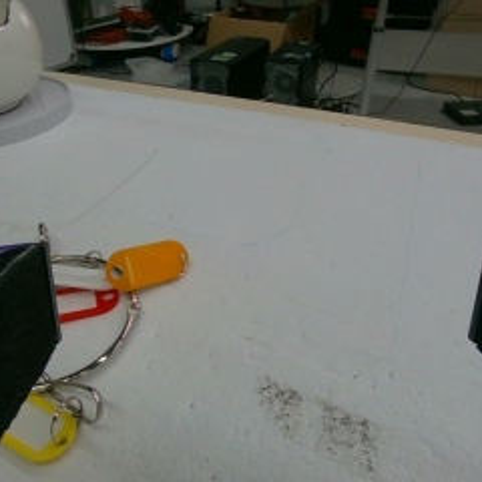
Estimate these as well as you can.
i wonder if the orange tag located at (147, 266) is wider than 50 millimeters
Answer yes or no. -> no
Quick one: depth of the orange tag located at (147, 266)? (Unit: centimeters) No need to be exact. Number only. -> 23
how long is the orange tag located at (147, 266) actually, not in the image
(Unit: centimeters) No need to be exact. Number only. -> 4
